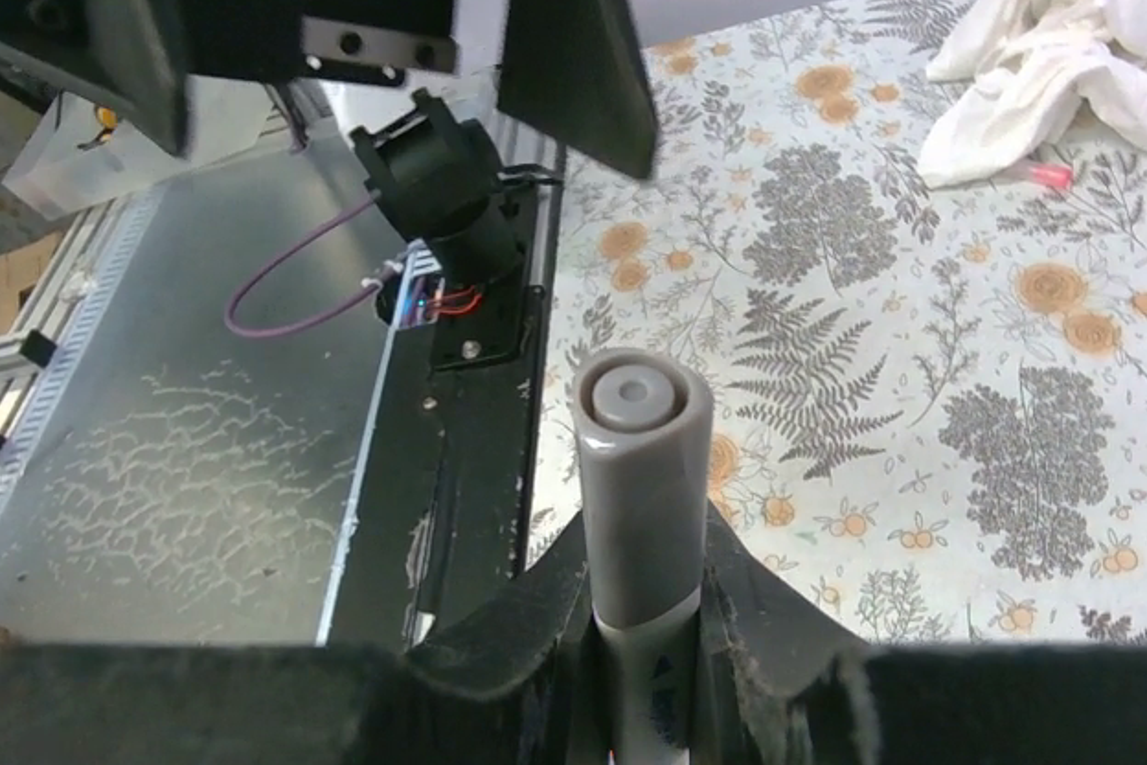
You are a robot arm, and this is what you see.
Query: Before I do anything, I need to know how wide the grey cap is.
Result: Around 1.5 cm, I'd say.
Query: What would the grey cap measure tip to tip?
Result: I'd guess 3.5 cm.
